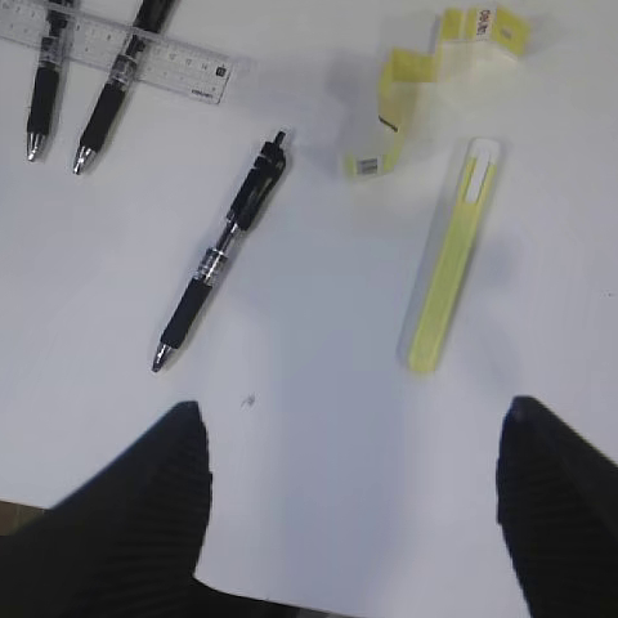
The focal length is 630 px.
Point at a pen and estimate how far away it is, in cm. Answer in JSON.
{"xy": [271, 164], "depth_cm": 34.3}
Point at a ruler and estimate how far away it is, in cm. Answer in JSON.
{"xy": [193, 71], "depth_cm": 35.6}
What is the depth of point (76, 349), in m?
0.352
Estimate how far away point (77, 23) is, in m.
0.370
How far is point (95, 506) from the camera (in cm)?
8.0
